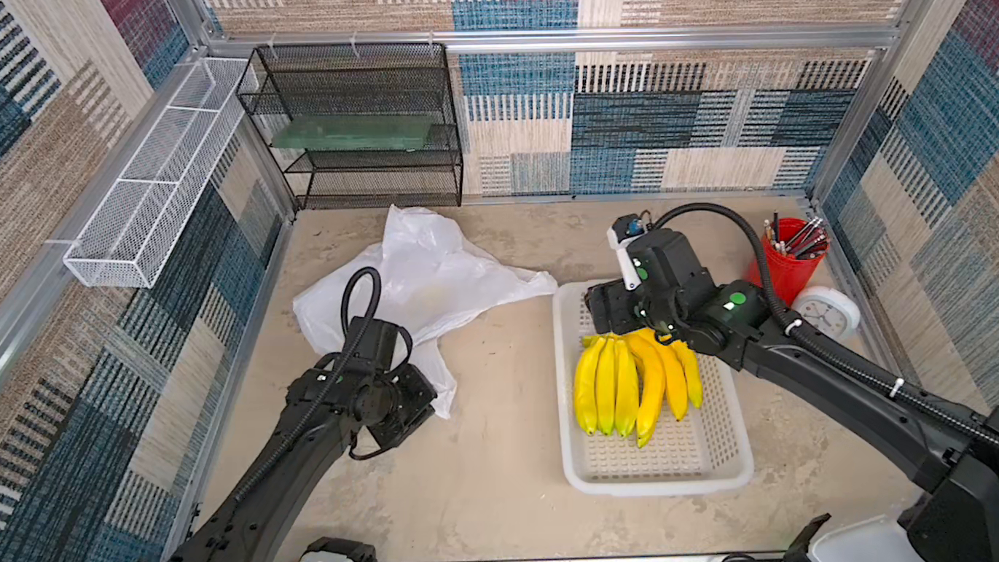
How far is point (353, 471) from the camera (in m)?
0.866
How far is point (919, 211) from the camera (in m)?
0.955
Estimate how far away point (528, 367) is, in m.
0.963
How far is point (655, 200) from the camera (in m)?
1.247
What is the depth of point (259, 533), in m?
0.442
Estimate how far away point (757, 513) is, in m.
0.823
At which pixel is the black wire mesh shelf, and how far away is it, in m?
(353, 125), 1.077 m
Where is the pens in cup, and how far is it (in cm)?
(812, 240), 96.5 cm
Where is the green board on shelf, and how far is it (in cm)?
(396, 133), 108.9 cm
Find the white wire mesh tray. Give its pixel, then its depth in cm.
(175, 184), 72.1 cm
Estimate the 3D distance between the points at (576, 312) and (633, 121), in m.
0.425
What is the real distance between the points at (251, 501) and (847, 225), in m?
1.187
